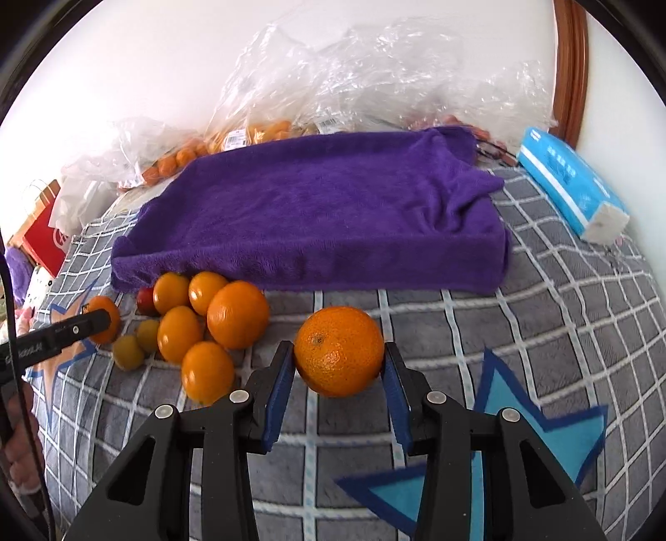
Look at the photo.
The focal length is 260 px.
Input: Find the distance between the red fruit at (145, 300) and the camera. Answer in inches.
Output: 6.4in.
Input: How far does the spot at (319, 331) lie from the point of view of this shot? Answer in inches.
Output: 3.9in.
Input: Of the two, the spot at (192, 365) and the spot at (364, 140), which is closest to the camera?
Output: The spot at (192, 365).
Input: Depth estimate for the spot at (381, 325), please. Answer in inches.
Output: 5.9in.
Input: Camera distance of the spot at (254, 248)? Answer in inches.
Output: 6.1in.
